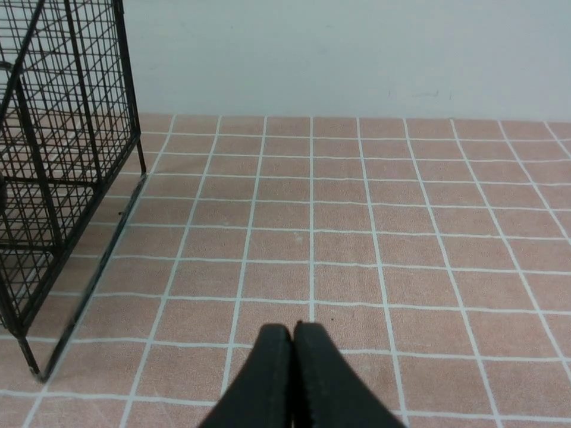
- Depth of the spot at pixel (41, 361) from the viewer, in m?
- About 0.320 meters.
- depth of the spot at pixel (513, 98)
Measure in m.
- About 0.578 meters.
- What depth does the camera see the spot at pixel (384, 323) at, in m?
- About 0.347 meters.
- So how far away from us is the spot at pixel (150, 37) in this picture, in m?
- About 0.550 meters.
